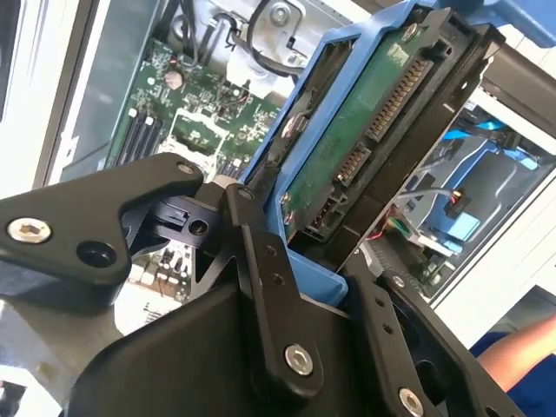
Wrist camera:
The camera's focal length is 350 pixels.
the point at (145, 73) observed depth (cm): 41.1
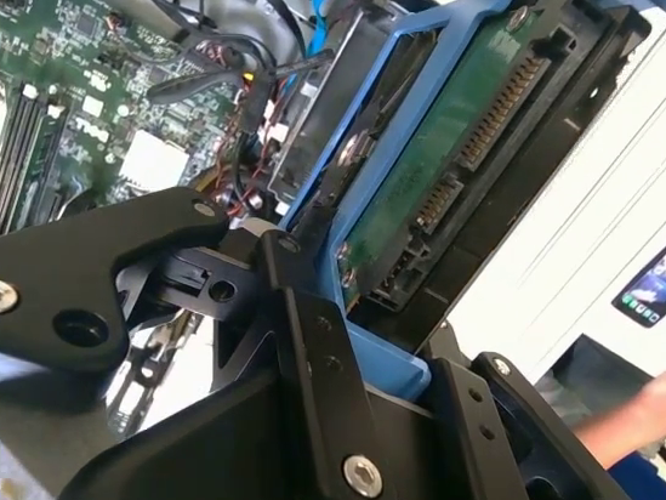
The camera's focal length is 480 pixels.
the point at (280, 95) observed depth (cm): 33.5
